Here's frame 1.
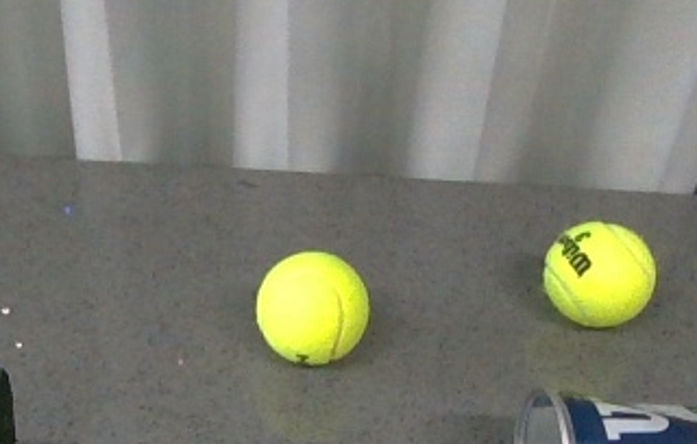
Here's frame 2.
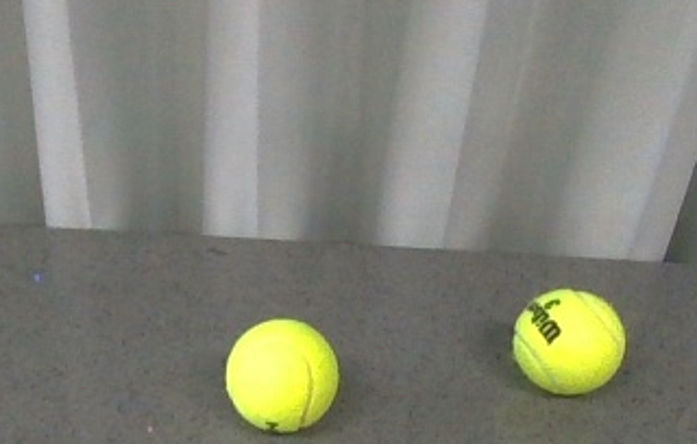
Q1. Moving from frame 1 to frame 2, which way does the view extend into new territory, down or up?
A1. up

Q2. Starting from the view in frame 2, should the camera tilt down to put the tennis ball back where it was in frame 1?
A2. yes

